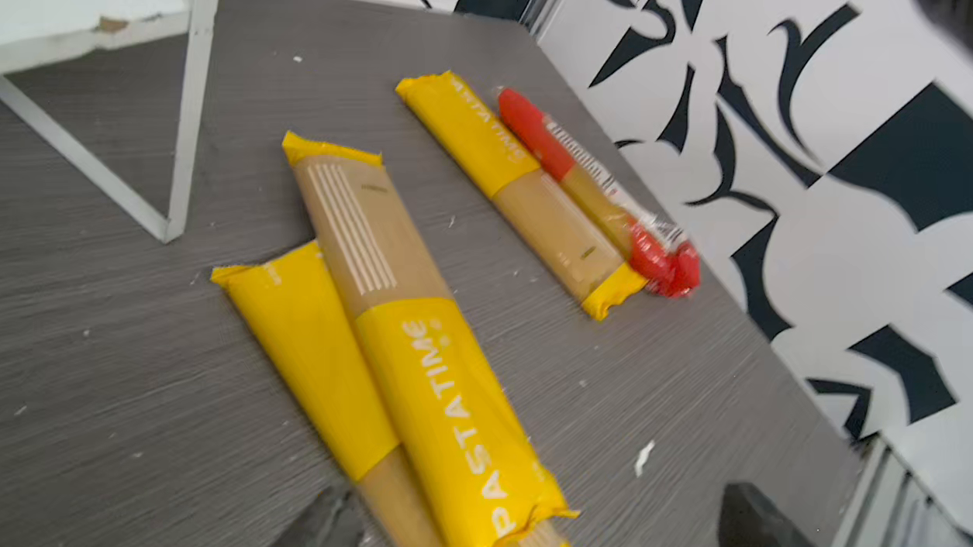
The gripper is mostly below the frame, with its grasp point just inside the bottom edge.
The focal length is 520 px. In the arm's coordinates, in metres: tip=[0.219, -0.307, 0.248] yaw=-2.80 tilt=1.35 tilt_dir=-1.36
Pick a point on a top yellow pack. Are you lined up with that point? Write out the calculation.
Top yellow pack: at (575, 251)
Spot straight below the gripper: below the image
Error right in the image ≈ 0.165 m
Error up in the image ≈ 0.317 m
Image right, in the arm's axes = (cos(yaw), sin(yaw)) = (cos(-2.80), sin(-2.80)) = (-0.942, -0.335)
Image up, in the arm's axes = (-sin(yaw), cos(yaw)) = (0.335, -0.942)
Move = error right × image right + error up × image up = 0.165 × (-0.942, -0.335) + 0.317 × (0.335, -0.942) = (-0.049, -0.354) m
Target = tip + move = (0.219, -0.307) + (-0.049, -0.354) = (0.170, -0.661) m
Length of the move = √((-0.049)² + (-0.354)²) = 0.357 m
Lined up (within 0.02 m)? 0.357 ≥ 0.02, so no
